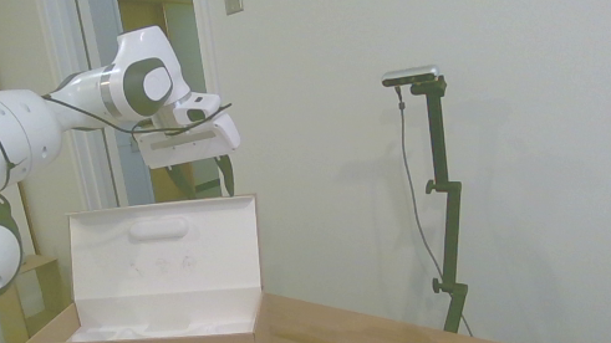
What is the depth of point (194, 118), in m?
0.862
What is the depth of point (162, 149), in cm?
93.8
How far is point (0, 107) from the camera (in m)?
0.559
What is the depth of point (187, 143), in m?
0.916
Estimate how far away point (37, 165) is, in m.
0.603
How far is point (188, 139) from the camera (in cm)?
91.3
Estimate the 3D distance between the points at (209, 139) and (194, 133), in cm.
3.0
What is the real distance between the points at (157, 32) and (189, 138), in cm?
19.1
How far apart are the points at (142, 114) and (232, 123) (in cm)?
17.9
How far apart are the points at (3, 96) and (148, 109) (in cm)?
24.1
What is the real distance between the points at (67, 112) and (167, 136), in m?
0.192
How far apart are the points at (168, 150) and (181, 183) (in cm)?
7.7
